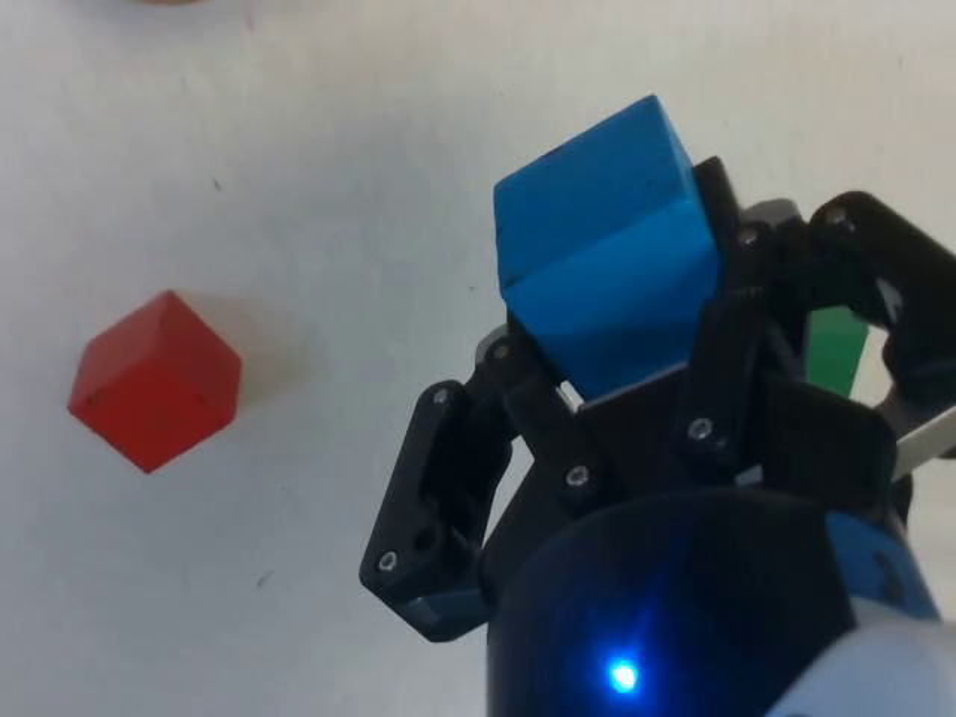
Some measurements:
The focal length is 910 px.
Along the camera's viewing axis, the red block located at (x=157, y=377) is 380 mm out.
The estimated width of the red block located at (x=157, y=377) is 66 mm.
